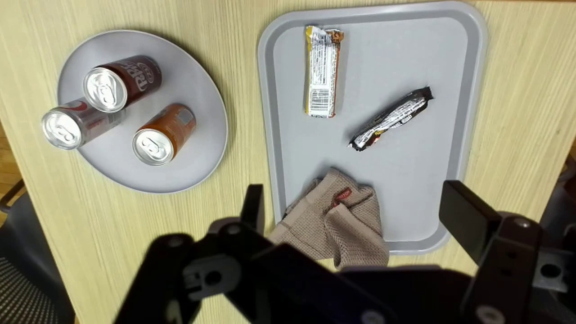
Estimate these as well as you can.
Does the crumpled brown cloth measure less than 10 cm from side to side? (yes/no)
no
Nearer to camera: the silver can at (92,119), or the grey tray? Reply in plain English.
Of the two, the silver can at (92,119) and the grey tray, the one nearest the camera is the silver can.
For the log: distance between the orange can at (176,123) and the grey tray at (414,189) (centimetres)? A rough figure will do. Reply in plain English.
The Euclidean distance from the orange can at (176,123) to the grey tray measures 39 cm.
